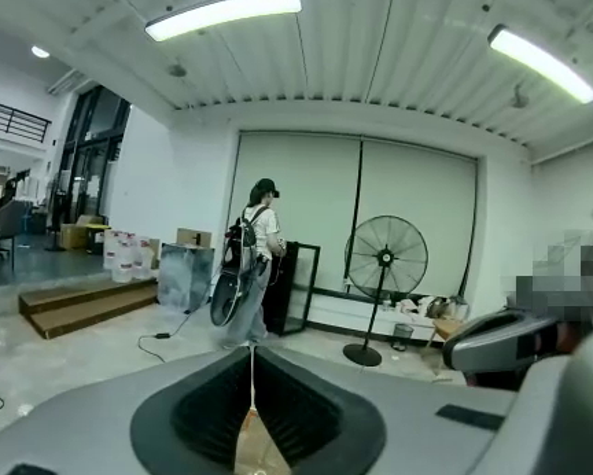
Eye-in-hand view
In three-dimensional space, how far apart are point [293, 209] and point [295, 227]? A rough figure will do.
25 cm

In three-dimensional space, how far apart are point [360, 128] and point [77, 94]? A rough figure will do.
762 cm

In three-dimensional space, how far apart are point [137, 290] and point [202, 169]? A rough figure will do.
195 cm

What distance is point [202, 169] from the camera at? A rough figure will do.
275 cm

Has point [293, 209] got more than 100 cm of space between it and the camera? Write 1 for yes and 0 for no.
1

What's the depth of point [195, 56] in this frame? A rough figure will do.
167 cm

